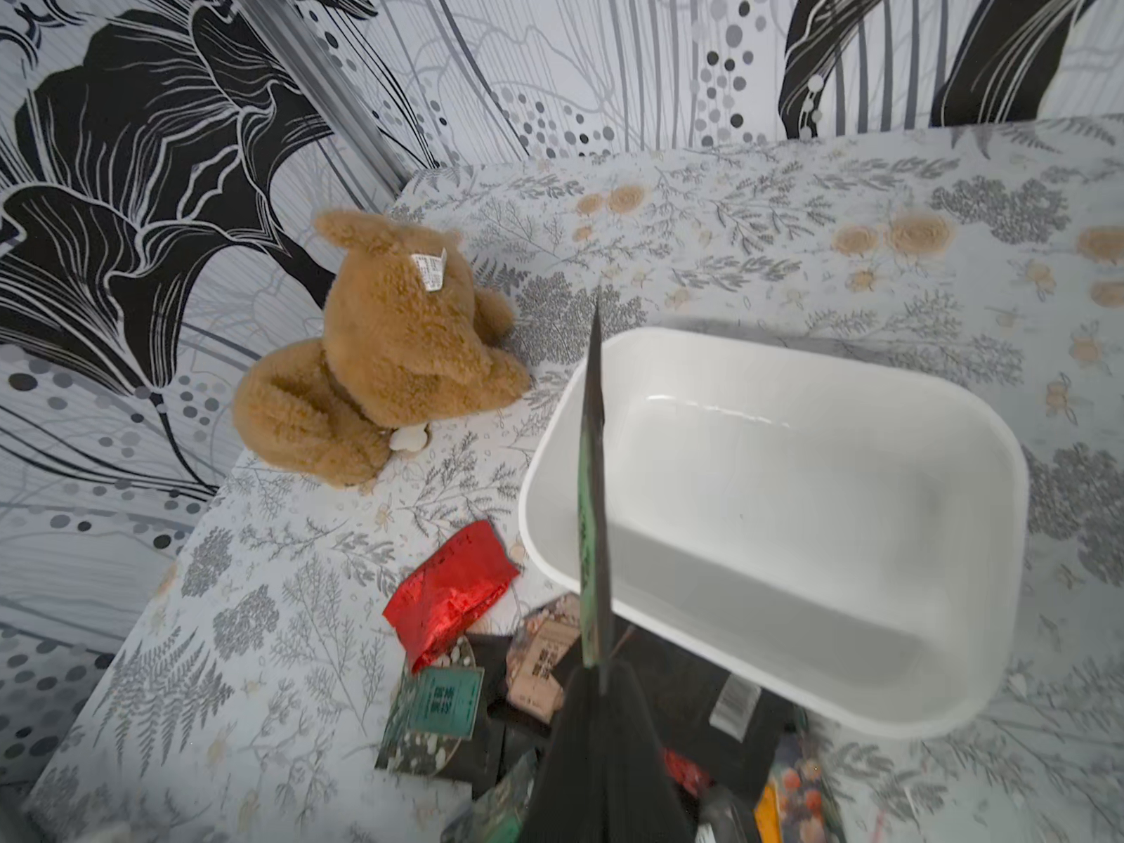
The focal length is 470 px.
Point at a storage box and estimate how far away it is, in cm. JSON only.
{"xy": [773, 511], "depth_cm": 29.8}
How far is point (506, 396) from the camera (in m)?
0.395
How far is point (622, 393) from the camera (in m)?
0.352
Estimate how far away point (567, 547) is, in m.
0.308
